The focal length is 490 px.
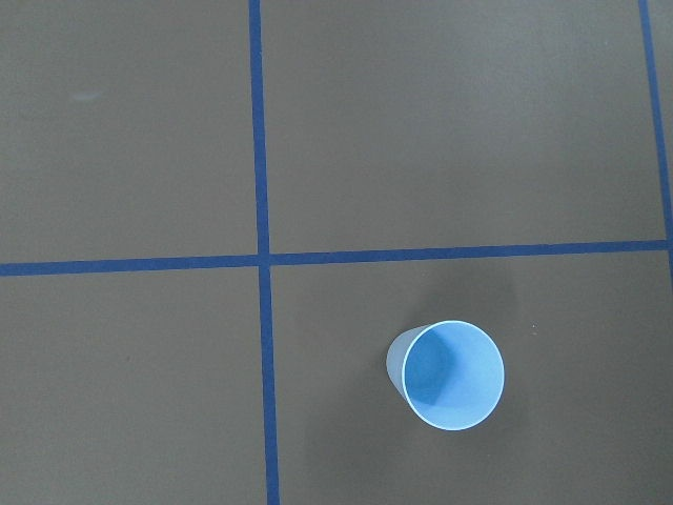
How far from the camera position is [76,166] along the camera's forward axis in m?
0.402

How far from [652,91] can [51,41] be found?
1.879ft

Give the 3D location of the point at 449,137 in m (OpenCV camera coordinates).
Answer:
(0.106, -0.110, 0.458)

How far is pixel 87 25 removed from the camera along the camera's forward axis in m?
0.414

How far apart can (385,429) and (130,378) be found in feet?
0.713

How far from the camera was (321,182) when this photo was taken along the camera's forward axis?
43.5cm

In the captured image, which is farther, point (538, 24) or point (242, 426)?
point (538, 24)

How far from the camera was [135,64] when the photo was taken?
41.7 cm

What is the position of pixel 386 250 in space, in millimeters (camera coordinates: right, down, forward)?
(45, -3, 439)

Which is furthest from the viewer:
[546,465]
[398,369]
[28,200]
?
[546,465]

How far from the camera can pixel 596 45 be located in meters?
0.493

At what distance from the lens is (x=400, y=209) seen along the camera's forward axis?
44.4 cm

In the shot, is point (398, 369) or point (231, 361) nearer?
point (398, 369)

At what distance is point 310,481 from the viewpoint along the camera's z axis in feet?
1.345

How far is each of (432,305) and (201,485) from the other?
0.246 metres

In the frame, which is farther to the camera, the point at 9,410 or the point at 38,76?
the point at 38,76

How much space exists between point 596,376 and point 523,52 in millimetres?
321

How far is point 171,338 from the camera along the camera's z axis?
1.321 feet

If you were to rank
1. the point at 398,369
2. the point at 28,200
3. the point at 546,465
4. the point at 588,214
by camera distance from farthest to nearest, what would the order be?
1. the point at 588,214
2. the point at 546,465
3. the point at 28,200
4. the point at 398,369

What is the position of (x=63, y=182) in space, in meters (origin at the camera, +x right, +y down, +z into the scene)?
(-0.224, -0.059, 0.400)

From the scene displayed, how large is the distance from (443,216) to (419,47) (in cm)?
16.2

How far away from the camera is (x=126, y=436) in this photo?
0.390 m

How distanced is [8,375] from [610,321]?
52.9 cm
